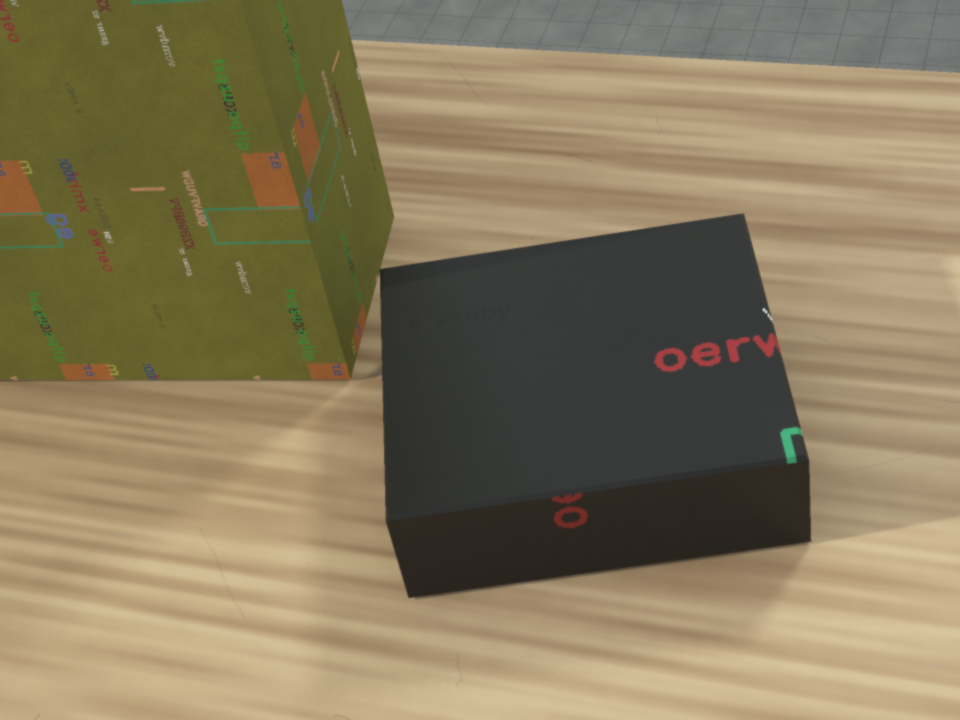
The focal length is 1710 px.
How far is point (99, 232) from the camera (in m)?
0.368
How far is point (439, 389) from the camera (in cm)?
34.8
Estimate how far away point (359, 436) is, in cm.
37.8
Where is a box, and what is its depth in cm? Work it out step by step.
Pixel: (586, 409)
Edges: (384, 433), (786, 376)
Apparent span = sqrt((786 - 384)**2 + (433 - 376)**2) = 406 px
True span ~ 8.0 cm
Depth = focal length * true span / apparent span = 1710 * 8.0 / 406 = 33.7 cm
